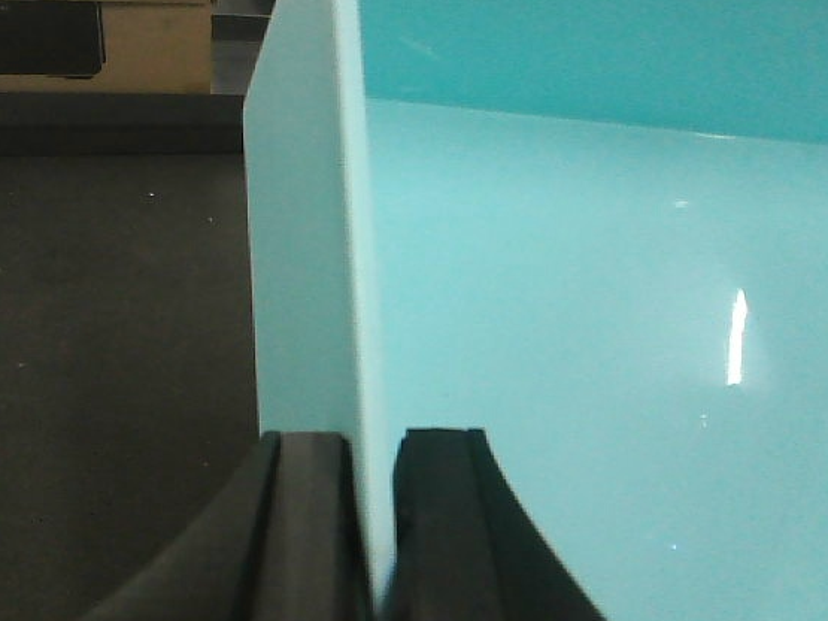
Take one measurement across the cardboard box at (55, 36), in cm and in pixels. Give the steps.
True span ≈ 8.0 cm
Edge pixels: (55, 90), (56, 3)
Apparent span = √((56 - 55)² + (90 - 3)²) = 87 px
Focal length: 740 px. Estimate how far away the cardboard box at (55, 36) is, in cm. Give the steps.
Depth = focal length · true span / apparent span = 740 · 8.0 / 87 = 68.0 cm
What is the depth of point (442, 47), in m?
0.205
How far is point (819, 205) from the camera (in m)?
0.272
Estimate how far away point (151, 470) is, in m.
0.527
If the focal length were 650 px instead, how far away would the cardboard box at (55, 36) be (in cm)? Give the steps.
Depth = focal length · true span / apparent span = 650 · 8.0 / 87 = 59.8 cm
